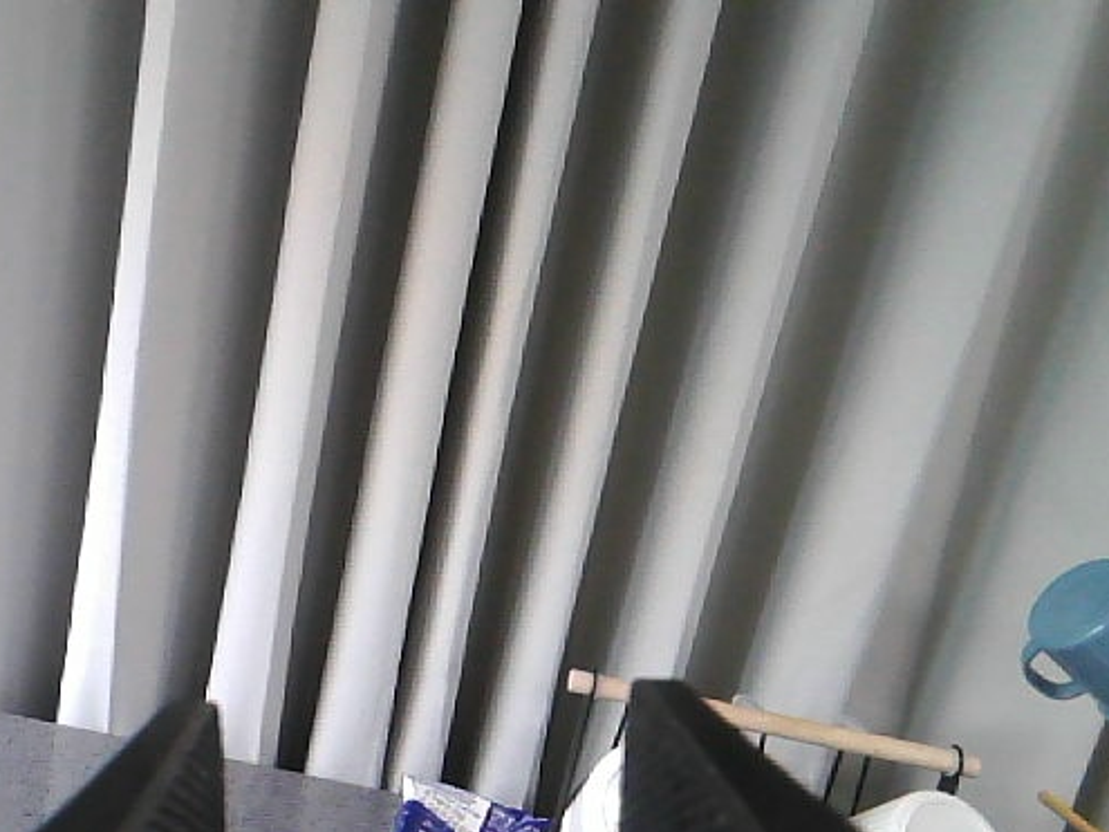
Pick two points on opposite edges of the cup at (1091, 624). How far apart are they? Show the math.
Physical size ≈ 7.7 cm
Edges: (1091, 561), (1091, 694)
Apparent size = 694 - 561 = 133 px
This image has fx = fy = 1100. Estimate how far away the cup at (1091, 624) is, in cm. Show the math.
Distance = focal length * physical size / apparent size = 1100 * 7.7 / 133 = 63.7 cm
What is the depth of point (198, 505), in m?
0.814
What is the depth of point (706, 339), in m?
0.744
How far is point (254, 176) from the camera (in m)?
0.767
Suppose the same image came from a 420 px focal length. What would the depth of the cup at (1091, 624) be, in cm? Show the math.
Distance = focal length * physical size / apparent size = 420 * 7.7 / 133 = 24.3 cm
